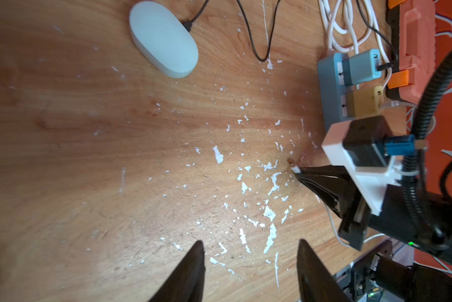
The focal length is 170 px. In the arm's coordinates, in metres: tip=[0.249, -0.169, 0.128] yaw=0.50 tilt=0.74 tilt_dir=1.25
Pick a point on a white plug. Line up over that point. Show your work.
White plug: pixel (293, 168)
Spot straight below the gripper: (191, 200)
Gap right in the image ≈ 0.152 m
Gap up in the image ≈ 0.025 m
Image right, in the arm's axes = (cos(yaw), sin(yaw)) = (cos(0.50), sin(0.50)) = (0.878, 0.479)
Image up, in the arm's axes = (-sin(yaw), cos(yaw)) = (-0.479, 0.878)
Move = gap right × image right + gap up × image up = 0.152 × (0.878, 0.479) + 0.025 × (-0.479, 0.878) = (0.121, 0.095) m
New position = tip + move = (0.249, -0.169) + (0.121, 0.095) = (0.370, -0.074) m
Length of the move = √(0.121² + 0.095²) = 0.154 m
Lined up to begin with (within 0.02 m)? 0.154 ≥ 0.02, so no
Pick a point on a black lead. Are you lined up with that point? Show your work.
Black lead: pixel (251, 41)
Spot straight below the gripper: (191, 200)
Gap right in the image ≈ 0.071 m
Gap up in the image ≈ 0.180 m
Image right, in the arm's axes = (cos(yaw), sin(yaw)) = (cos(0.50), sin(0.50)) = (0.878, 0.479)
Image up, in the arm's axes = (-sin(yaw), cos(yaw)) = (-0.479, 0.878)
Move = gap right × image right + gap up × image up = 0.071 × (0.878, 0.479) + 0.180 × (-0.479, 0.878) = (-0.024, 0.192) m
New position = tip + move = (0.249, -0.169) + (-0.024, 0.192) = (0.225, 0.023) m
Length of the move = √((-0.024)² + 0.192²) = 0.193 m
Lined up (within 0.02 m)? 0.193 ≥ 0.02, so no
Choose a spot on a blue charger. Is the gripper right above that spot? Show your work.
Blue charger: pixel (361, 69)
Spot straight below the gripper: (191, 200)
Gap right in the image ≈ 0.236 m
Gap up in the image ≈ 0.166 m
Image right, in the arm's axes = (cos(yaw), sin(yaw)) = (cos(0.50), sin(0.50)) = (0.878, 0.479)
Image up, in the arm's axes = (-sin(yaw), cos(yaw)) = (-0.479, 0.878)
Move = gap right × image right + gap up × image up = 0.236 × (0.878, 0.479) + 0.166 × (-0.479, 0.878) = (0.128, 0.259) m
New position = tip + move = (0.249, -0.169) + (0.128, 0.259) = (0.377, 0.090) m
Length of the move = √(0.128² + 0.259²) = 0.289 m
Lined up (within 0.02 m)? 0.289 ≥ 0.02, so no
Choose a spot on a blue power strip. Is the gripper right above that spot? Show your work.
Blue power strip: pixel (329, 88)
Spot straight below the gripper: (191, 200)
Gap right in the image ≈ 0.221 m
Gap up in the image ≈ 0.148 m
Image right, in the arm's axes = (cos(yaw), sin(yaw)) = (cos(0.50), sin(0.50)) = (0.878, 0.479)
Image up, in the arm's axes = (-sin(yaw), cos(yaw)) = (-0.479, 0.878)
Move = gap right × image right + gap up × image up = 0.221 × (0.878, 0.479) + 0.148 × (-0.479, 0.878) = (0.123, 0.236) m
New position = tip + move = (0.249, -0.169) + (0.123, 0.236) = (0.372, 0.067) m
Length of the move = √(0.123² + 0.236²) = 0.266 m
Lined up (within 0.02 m)? 0.266 ≥ 0.02, so no
